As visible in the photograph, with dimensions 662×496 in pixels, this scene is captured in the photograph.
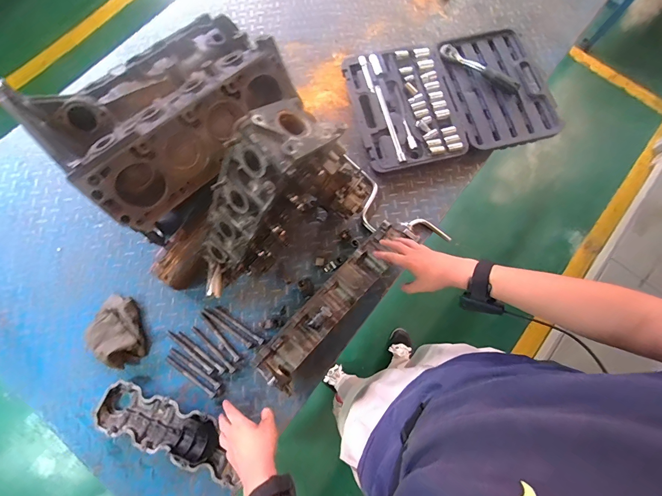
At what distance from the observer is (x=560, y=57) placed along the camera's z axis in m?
1.007

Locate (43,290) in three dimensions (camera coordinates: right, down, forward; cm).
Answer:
(-70.9, 10.6, 80.9)

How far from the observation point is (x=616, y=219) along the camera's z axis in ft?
5.153

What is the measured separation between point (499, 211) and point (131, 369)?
175.5 cm

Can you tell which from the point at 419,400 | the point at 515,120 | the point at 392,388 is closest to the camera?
the point at 419,400

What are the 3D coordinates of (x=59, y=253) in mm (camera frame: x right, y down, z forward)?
(-697, 14, 840)

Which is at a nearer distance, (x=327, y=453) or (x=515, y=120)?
(x=515, y=120)

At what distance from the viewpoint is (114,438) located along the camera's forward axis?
69.6cm

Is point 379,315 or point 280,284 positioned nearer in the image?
point 280,284

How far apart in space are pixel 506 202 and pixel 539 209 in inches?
7.80

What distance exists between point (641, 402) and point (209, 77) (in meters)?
0.733

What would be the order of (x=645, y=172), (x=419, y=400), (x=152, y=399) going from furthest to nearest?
(x=645, y=172) > (x=152, y=399) > (x=419, y=400)

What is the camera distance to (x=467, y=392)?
15.32 inches

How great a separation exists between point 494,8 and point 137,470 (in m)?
1.662

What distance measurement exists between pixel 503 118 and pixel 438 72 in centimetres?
23.2

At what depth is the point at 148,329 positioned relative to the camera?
787 mm

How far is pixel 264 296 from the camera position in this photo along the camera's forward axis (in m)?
0.809

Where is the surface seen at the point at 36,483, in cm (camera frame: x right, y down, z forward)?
(-119.6, 95.6, 133.0)

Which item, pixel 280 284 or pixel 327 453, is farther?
pixel 327 453

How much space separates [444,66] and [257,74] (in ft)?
2.076

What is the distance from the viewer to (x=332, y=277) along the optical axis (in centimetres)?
70.7

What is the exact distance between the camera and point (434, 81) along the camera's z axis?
37.70 inches

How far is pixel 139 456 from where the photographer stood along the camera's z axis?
27.66 inches
